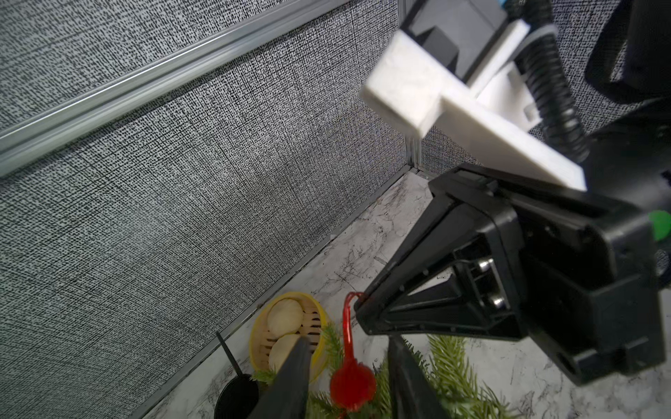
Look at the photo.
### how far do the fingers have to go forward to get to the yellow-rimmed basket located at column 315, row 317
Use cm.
29.3 cm

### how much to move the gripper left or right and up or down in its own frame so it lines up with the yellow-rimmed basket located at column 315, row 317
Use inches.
left 2.3 in, down 12.9 in

